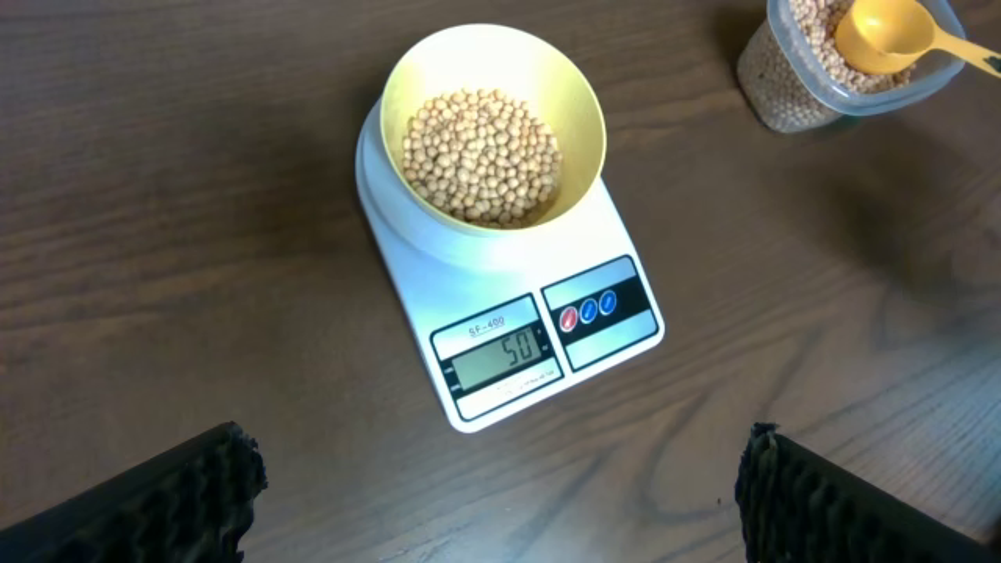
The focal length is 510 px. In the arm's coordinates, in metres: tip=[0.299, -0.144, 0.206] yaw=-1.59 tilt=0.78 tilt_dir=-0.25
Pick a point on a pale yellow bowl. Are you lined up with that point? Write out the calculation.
Pale yellow bowl: pixel (493, 58)
Spot straight below the gripper: (417, 444)
Gap right in the image ~ 0.024 m
Gap up in the image ~ 0.212 m
Image right, in the arm's axes = (cos(yaw), sin(yaw)) = (cos(-1.59), sin(-1.59)) = (-0.019, -1.000)
Image up, in the arm's axes = (-sin(yaw), cos(yaw)) = (1.000, -0.019)
Move = gap right * image right + gap up * image up = 0.024 * (-0.019, -1.000) + 0.212 * (1.000, -0.019) = (0.212, -0.028) m
Goal = tip + move = (0.299, -0.144) + (0.212, -0.028) = (0.511, -0.172) m
Length of the move = sqrt(0.212**2 + (-0.028)**2) = 0.214 m
Lined up (within 0.02 m)? 0.214 >= 0.02, so no
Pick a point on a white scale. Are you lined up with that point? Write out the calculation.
White scale: pixel (499, 285)
Spot straight below the gripper: (417, 444)
Gap right in the image ~ 0.041 m
Gap up in the image ~ 0.092 m
Image right, in the arm's axes = (cos(yaw), sin(yaw)) = (cos(-1.59), sin(-1.59)) = (-0.019, -1.000)
Image up, in the arm's axes = (-sin(yaw), cos(yaw)) = (1.000, -0.019)
Move = gap right * image right + gap up * image up = 0.041 * (-0.019, -1.000) + 0.092 * (1.000, -0.019) = (0.091, -0.043) m
Goal = tip + move = (0.299, -0.144) + (0.091, -0.043) = (0.390, -0.187) m
Length of the move = sqrt(0.091**2 + (-0.043)**2) = 0.101 m
Lined up (within 0.02 m)? 0.101 >= 0.02, so no
